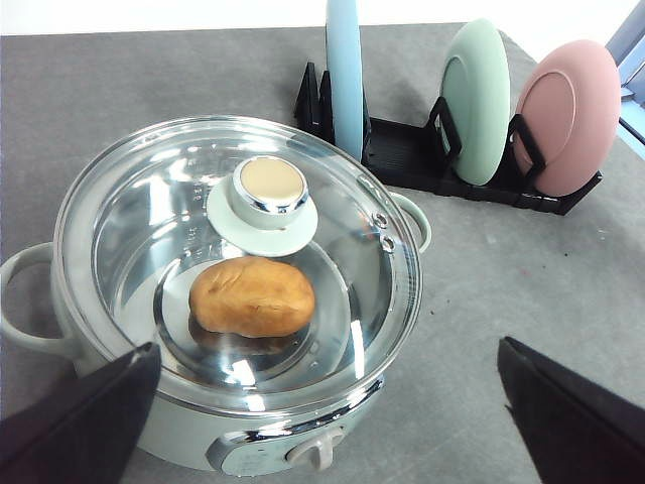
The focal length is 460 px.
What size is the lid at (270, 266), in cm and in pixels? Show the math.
True span ≈ 23.7 cm
Edge pixels: (57, 259), (419, 271)
Span in the image = √((419 - 57)² + (271 - 259)²) = 362 px
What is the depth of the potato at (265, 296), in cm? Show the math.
True span ≈ 9.2 cm
Edge pixels: (189, 296), (313, 296)
Span in the image = 313 - 189 = 124 px
Distance from the camera = focal length × true span / span in the image = 460 × 9.2 / 124 = 34.1 cm
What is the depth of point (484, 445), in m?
0.425
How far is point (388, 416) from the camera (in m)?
0.415
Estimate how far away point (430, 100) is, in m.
0.771
